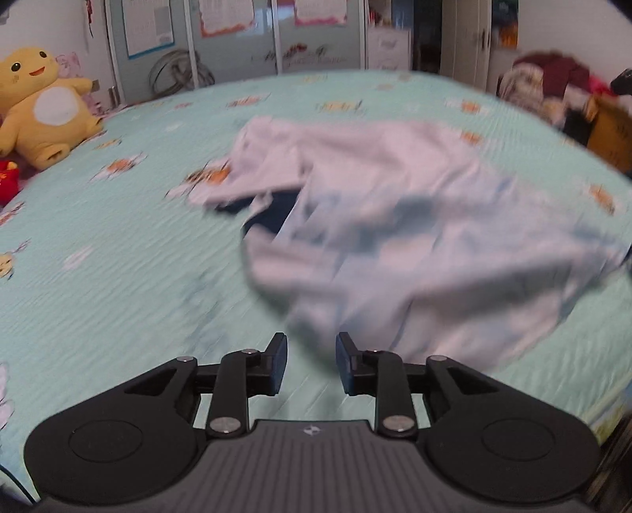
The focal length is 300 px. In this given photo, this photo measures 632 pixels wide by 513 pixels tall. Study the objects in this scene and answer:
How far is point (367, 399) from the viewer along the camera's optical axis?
0.554ft

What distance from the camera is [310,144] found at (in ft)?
1.531

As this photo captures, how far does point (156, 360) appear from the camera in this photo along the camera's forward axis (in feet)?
0.638

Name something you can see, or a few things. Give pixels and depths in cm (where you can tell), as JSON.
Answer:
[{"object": "mint bee-print bedspread", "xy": [118, 257], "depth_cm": 29.0}, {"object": "yellow plush toy", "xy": [43, 103]}]

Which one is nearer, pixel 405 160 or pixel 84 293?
pixel 84 293

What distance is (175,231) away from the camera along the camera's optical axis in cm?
31.7

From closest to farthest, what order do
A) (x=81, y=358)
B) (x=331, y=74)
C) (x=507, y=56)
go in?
(x=81, y=358) < (x=331, y=74) < (x=507, y=56)

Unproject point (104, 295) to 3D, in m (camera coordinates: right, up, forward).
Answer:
(-0.213, -0.029, 0.247)

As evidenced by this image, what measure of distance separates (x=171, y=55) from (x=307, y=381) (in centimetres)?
249.8

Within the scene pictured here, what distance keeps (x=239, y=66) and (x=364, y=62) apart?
3.256 feet

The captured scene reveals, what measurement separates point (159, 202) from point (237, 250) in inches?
7.36

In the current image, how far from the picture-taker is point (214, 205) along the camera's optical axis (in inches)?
13.85

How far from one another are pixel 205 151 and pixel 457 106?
0.768 metres

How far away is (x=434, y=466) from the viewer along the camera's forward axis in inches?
1.81

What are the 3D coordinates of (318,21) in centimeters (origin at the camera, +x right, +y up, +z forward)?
(5.3, 186.9, 164.4)

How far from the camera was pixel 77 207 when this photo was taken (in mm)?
403

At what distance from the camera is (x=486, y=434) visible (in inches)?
1.97

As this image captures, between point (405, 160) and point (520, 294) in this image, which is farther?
point (405, 160)
